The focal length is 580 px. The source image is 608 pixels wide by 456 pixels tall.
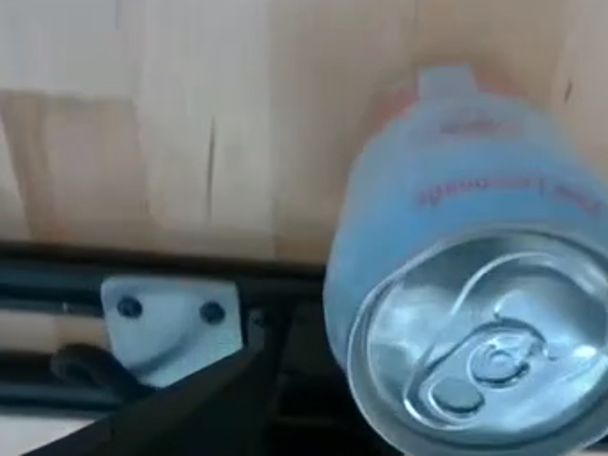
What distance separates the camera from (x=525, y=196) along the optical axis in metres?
0.091

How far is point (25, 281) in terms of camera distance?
235 mm

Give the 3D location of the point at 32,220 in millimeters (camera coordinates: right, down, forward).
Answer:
(-103, -2, 245)

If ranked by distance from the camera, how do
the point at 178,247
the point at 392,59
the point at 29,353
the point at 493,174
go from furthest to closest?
the point at 29,353
the point at 178,247
the point at 392,59
the point at 493,174

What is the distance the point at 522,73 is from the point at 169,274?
0.486ft

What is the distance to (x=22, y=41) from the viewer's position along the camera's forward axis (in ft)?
0.704

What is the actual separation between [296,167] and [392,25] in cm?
6.1

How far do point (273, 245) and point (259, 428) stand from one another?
136mm

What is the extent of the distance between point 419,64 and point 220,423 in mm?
148

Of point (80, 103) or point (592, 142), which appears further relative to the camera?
point (80, 103)

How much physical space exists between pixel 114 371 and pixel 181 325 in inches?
1.60

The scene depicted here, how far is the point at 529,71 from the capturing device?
0.192 m

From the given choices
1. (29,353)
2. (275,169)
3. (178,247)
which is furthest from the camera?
(29,353)

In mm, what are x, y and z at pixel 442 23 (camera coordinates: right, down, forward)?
(46, -68, 191)

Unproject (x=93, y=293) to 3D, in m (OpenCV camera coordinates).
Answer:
(-0.078, 0.025, 0.232)

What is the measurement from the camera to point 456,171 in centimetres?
10.1

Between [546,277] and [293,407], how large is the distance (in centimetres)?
10.1

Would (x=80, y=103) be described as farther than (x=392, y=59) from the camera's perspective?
Yes

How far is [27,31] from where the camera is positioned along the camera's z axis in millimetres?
213

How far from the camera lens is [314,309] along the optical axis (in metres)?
0.211

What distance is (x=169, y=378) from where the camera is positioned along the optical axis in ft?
0.773

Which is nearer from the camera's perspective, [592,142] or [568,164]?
[568,164]

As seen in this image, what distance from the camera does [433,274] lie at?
9.3cm
